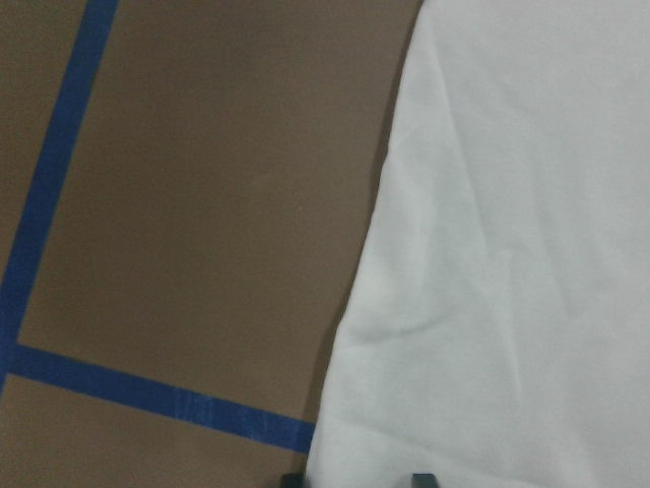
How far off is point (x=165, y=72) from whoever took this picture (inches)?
Close to 6.1 in.
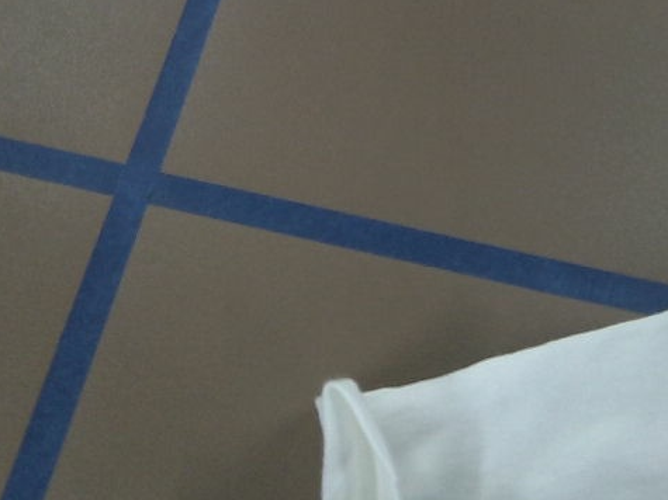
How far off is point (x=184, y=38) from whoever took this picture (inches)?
Close to 7.8 in.
